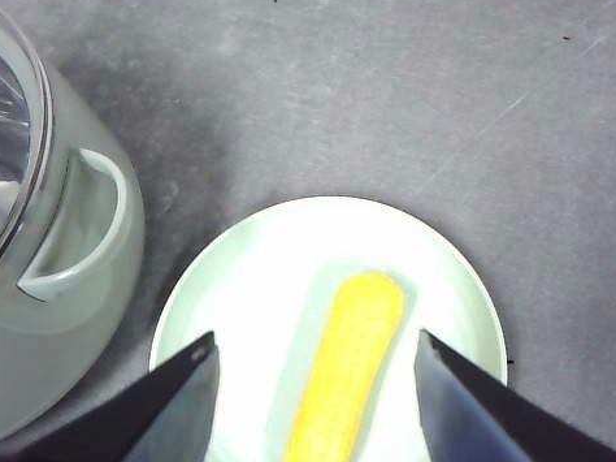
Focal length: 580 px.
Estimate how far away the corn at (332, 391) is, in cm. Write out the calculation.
True size ≈ 3.2 cm
Edge pixels: (307, 383), (365, 402)
Size in the image = √((365 − 307)² + (402 − 383)²) = 61 px
Distance from the camera = focal length × true size / size in the image = 580 × 3.2 / 61 = 30.4 cm
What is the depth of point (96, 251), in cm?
26.0
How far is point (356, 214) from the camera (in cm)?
36.6
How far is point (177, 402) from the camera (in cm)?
9.8
